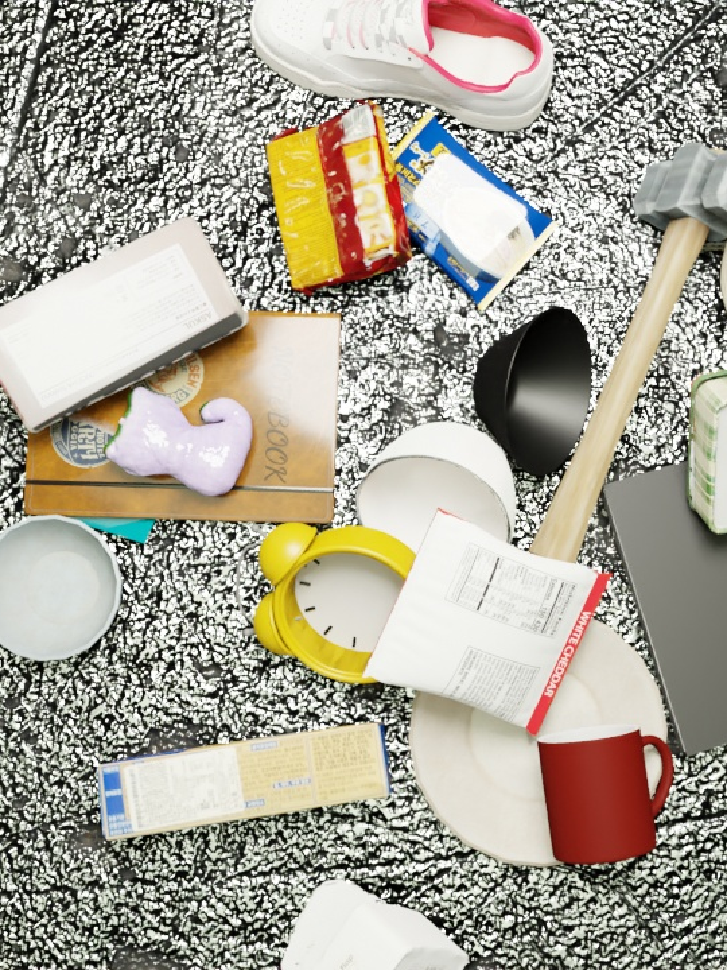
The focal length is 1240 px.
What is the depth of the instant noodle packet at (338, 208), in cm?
93.5
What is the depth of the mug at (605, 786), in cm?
87.2
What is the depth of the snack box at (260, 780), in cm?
90.2
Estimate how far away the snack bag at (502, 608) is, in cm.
86.6
